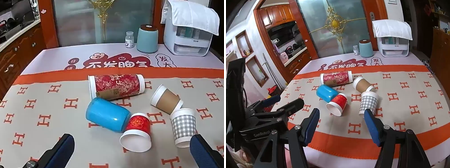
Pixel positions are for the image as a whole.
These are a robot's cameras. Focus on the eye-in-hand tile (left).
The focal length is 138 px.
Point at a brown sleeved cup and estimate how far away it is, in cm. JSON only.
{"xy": [167, 100], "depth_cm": 38.3}
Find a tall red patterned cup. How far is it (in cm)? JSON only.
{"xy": [117, 87], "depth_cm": 40.5}
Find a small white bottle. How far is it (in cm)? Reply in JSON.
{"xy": [129, 40], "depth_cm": 71.4}
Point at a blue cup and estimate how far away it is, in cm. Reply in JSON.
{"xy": [107, 115], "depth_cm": 33.9}
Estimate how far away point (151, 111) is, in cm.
42.4
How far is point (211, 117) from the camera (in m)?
0.407
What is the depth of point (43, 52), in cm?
72.6
